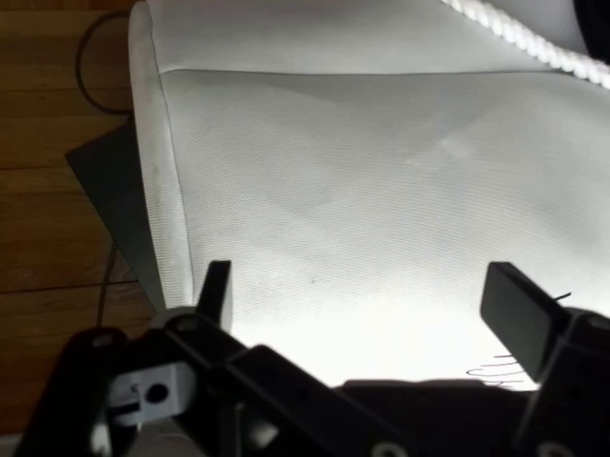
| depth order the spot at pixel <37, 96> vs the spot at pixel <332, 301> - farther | the spot at pixel <37, 96> |
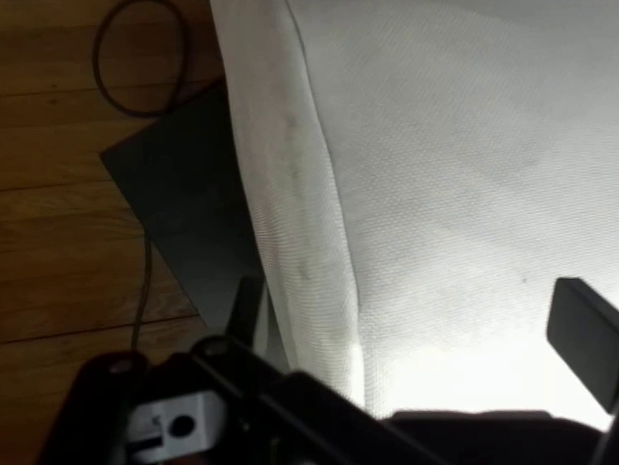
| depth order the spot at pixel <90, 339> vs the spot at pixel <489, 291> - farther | the spot at pixel <90, 339> |
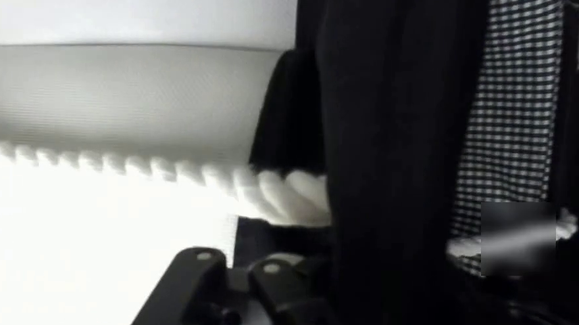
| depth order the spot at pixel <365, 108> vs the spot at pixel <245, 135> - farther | the spot at pixel <245, 135> |
